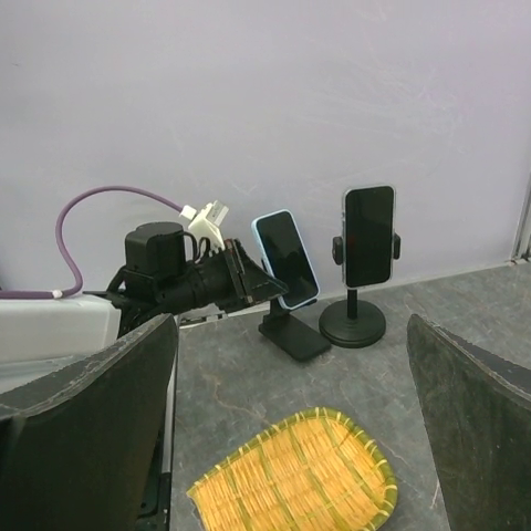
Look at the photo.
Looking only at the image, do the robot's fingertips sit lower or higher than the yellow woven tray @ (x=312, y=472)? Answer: higher
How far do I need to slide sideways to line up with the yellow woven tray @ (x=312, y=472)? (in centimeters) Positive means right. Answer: +2.1
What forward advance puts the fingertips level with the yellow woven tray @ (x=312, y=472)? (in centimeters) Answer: 6.5
